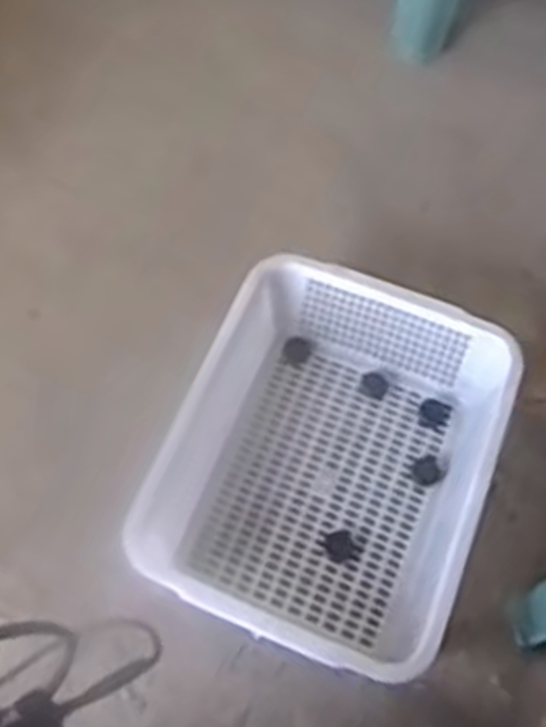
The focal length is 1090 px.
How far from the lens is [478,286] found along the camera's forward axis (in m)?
1.45

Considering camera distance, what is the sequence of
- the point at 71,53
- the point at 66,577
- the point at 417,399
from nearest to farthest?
the point at 66,577 → the point at 417,399 → the point at 71,53

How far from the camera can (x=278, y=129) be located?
152.5cm

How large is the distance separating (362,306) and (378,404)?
0.13 m

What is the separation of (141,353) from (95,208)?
231mm

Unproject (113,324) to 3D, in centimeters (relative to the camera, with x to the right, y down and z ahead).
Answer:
(-20.0, -5.1, 135.7)

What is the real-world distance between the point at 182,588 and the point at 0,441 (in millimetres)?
288

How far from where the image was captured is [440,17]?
1578 millimetres

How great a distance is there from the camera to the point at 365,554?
1.28 meters

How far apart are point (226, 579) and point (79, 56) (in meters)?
0.83

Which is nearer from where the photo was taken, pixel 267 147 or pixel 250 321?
pixel 250 321

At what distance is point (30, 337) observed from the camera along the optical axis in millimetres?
1370

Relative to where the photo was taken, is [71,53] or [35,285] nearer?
[35,285]

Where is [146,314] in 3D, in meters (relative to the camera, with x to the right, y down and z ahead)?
(-0.161, -0.064, 1.376)

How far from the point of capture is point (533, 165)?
155.8 cm

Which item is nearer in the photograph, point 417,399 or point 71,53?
point 417,399

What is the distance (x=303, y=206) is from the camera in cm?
150.3

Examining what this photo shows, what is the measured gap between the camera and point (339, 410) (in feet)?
4.42

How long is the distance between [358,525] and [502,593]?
0.17 meters

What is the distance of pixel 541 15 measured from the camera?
67.99 inches

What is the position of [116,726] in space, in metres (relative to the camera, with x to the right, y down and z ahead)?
(-0.163, 0.370, 1.170)

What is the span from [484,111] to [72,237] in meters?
0.63

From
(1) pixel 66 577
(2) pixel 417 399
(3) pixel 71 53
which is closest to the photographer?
(1) pixel 66 577
